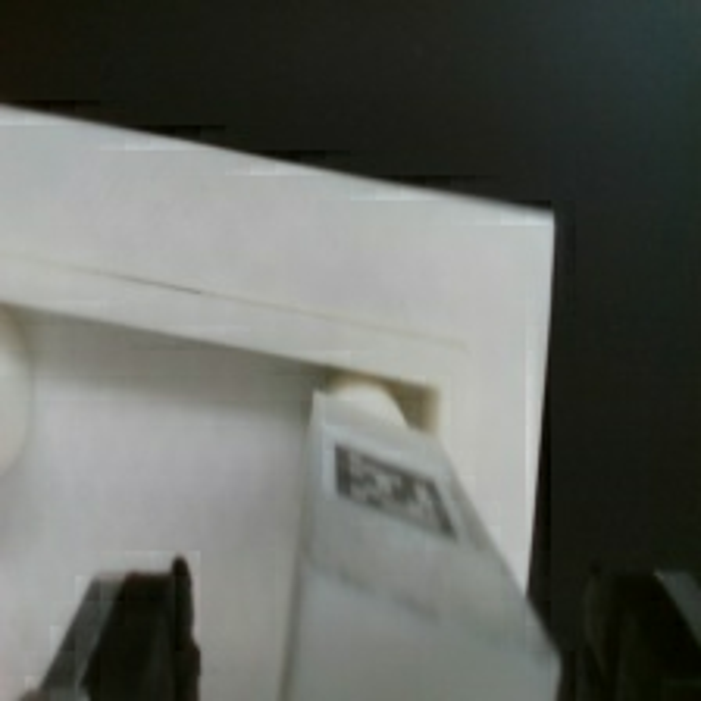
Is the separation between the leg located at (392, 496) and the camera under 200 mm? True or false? true
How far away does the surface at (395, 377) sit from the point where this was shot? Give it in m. 0.128 m
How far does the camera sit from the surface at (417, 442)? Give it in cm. 11.8 cm
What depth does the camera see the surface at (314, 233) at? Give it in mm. 124 mm
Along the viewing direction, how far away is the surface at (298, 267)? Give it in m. 0.124 m
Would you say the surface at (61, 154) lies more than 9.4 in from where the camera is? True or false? false
